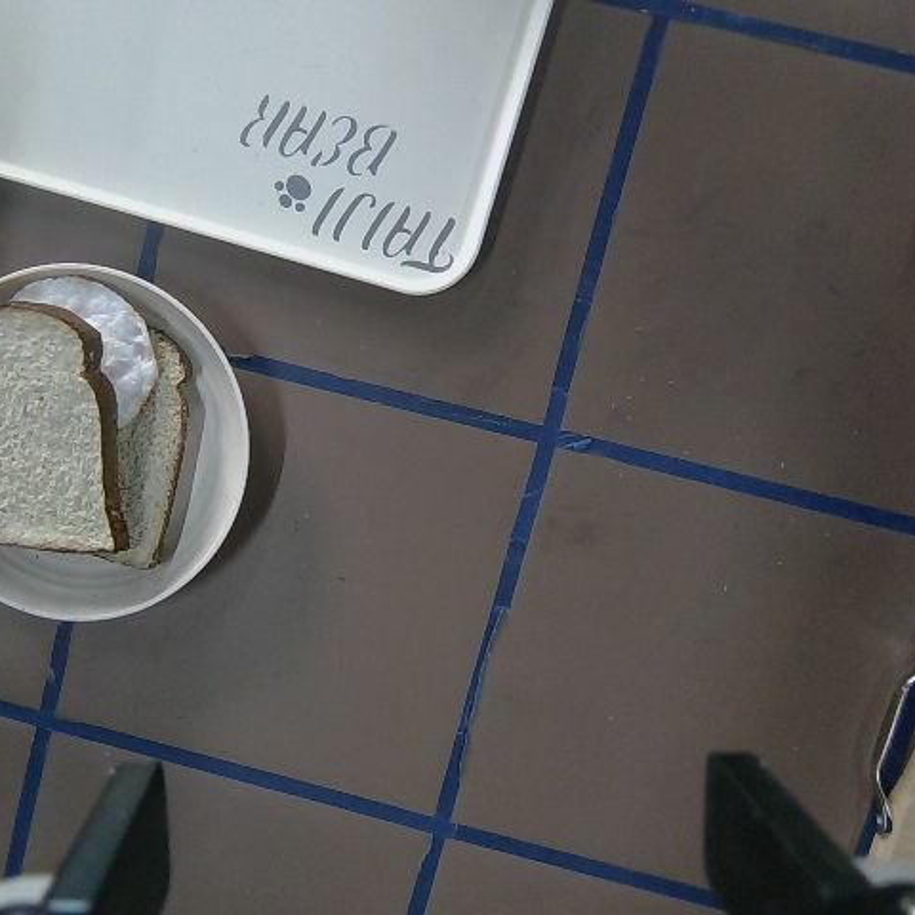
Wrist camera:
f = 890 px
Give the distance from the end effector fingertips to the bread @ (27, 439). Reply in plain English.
It's 15.0 in.

